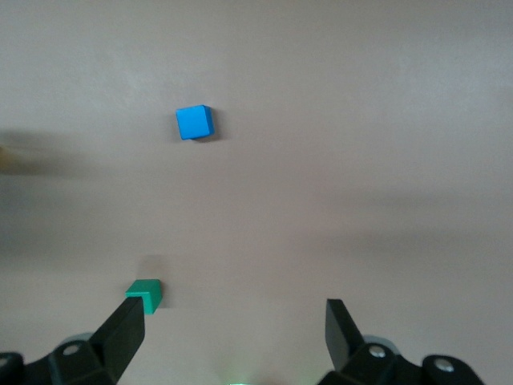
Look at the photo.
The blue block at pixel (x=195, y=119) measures 6 centimeters across.
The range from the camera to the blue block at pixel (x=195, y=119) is 51 centimeters.
